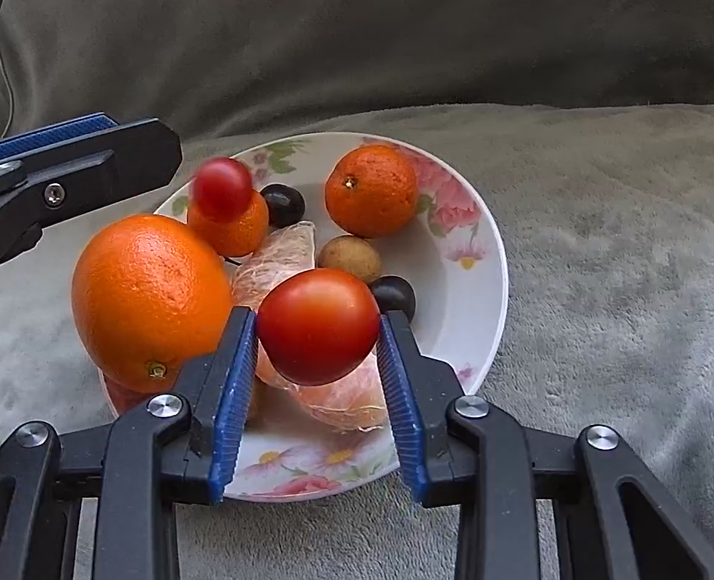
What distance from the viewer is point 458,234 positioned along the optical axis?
180mm

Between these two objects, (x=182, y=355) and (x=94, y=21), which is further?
(x=94, y=21)

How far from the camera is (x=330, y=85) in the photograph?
27.8cm

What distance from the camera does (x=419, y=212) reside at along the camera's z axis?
19.6 centimetres

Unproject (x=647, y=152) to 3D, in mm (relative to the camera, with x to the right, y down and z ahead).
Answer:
(170, -69, 209)

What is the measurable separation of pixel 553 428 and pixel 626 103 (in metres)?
0.232

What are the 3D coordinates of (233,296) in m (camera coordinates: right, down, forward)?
(-0.049, 0.003, 0.175)

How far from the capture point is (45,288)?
0.786 ft

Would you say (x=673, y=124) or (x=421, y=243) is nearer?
(x=421, y=243)

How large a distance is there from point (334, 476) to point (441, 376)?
5.9cm

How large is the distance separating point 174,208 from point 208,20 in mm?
137

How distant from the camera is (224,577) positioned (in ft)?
0.450

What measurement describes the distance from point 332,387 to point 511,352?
0.244ft

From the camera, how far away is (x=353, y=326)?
111mm

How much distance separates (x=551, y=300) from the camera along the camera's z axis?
0.591 ft

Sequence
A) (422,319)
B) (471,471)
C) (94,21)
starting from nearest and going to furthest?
(471,471), (422,319), (94,21)

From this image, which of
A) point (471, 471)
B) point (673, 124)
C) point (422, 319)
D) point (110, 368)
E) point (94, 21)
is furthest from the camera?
point (94, 21)

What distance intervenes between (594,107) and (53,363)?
37.6 centimetres

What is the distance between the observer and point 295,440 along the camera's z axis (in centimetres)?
15.2

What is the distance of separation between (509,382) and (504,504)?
0.359 ft

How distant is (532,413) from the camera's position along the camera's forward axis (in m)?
0.155

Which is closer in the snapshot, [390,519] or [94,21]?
[390,519]

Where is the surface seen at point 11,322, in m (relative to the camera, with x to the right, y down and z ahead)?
(-0.223, 0.033, 0.229)
